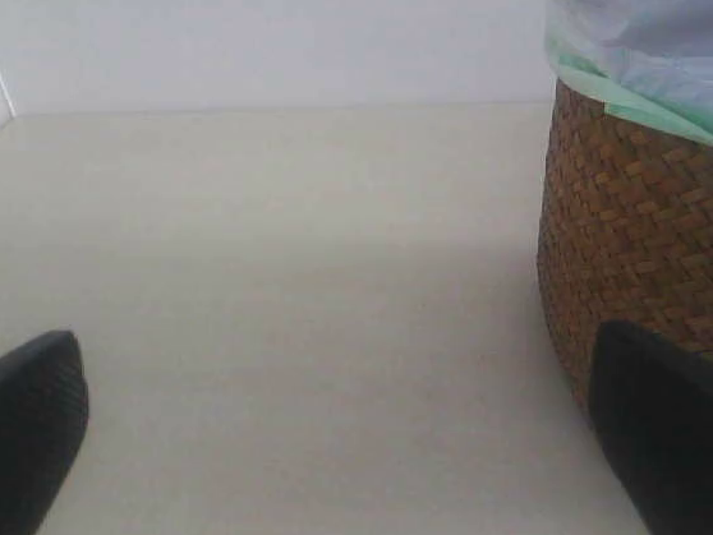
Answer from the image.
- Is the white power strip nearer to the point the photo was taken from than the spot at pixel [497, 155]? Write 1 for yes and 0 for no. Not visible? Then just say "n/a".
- n/a
- If you measured straight from the spot at pixel [258, 18] to the spot at pixel [543, 480] with a ruler, what would you get?
- Close to 0.512 metres.
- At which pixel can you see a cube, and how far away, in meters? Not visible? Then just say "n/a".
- n/a
- Distance of the spot at pixel [436, 285] relative to the spot at pixel [169, 93]?
- Best guess: 0.419 metres.
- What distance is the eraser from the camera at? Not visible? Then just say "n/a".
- n/a
- Locate the wastebasket with one point. Not visible? Then just say "n/a".
- [651, 239]
